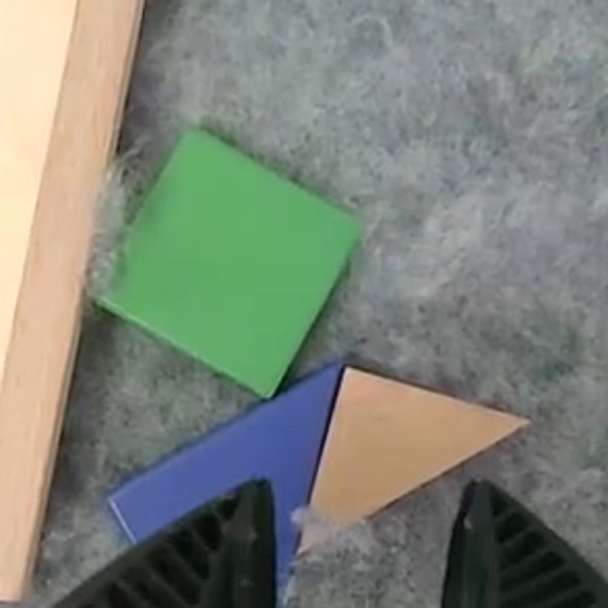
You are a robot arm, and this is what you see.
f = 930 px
Determine whether the green square is wider than 3 in.
1: Yes
2: No
Answer:
2: No
Give me the range from the camera to the green square.
1: 13.0 in
2: 9.1 in
3: 18.4 in
4: 6.4 in
Answer:
4: 6.4 in
